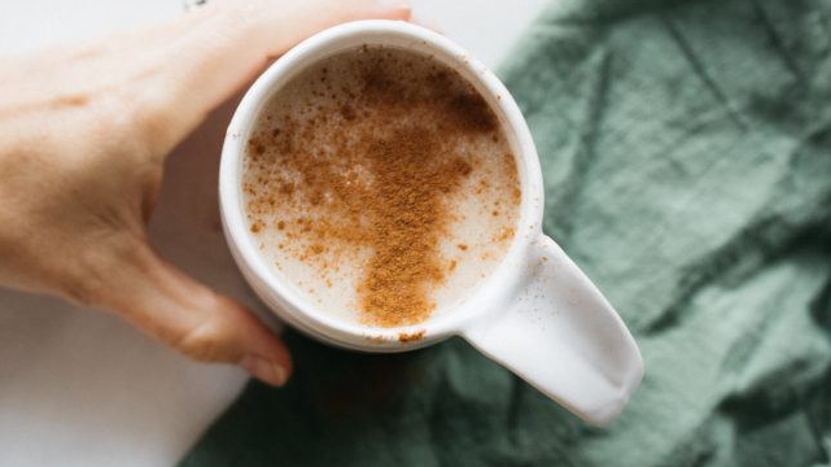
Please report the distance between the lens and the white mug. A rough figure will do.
It's 49 centimetres away.
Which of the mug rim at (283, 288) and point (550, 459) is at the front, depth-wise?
The mug rim at (283, 288) is the nearer one.
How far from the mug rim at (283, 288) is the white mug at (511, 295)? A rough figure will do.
I get 6 centimetres.
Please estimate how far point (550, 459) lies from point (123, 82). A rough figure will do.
Around 17 centimetres, point to point.
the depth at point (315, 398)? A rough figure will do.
I'd estimate 58 centimetres.
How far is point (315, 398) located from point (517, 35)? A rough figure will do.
approx 13 centimetres
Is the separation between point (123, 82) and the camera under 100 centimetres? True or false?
True.
